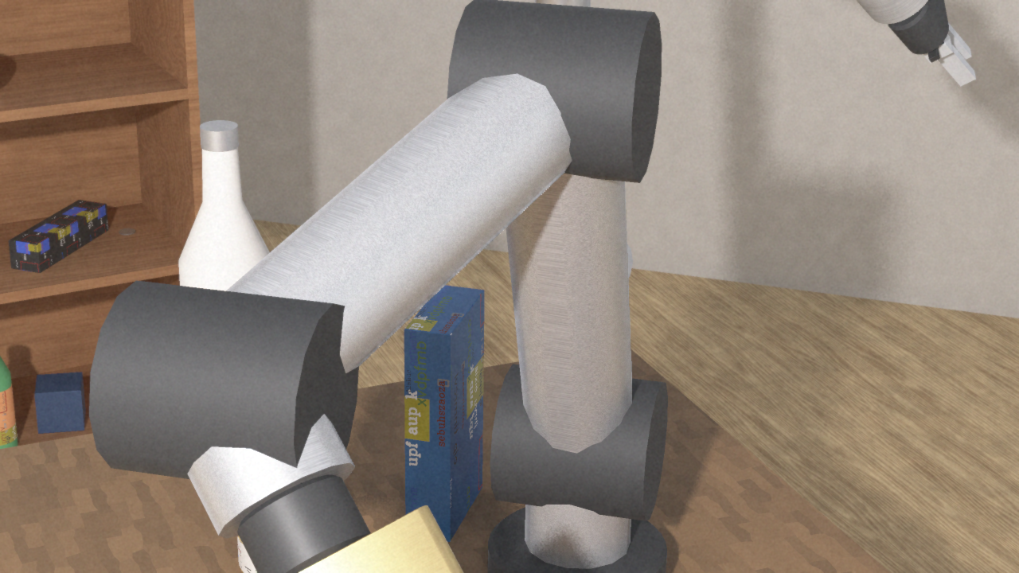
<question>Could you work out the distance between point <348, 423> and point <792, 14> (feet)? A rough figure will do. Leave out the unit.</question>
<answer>9</answer>
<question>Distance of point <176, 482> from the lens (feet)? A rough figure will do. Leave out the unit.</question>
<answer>5</answer>
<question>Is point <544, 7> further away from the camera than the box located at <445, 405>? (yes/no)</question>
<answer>no</answer>
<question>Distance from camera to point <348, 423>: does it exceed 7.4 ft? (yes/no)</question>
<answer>no</answer>
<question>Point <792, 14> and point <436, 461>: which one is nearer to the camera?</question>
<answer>point <436, 461></answer>
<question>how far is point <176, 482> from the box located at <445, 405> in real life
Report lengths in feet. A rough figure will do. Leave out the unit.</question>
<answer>1</answer>
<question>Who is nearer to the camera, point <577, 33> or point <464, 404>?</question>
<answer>point <577, 33></answer>
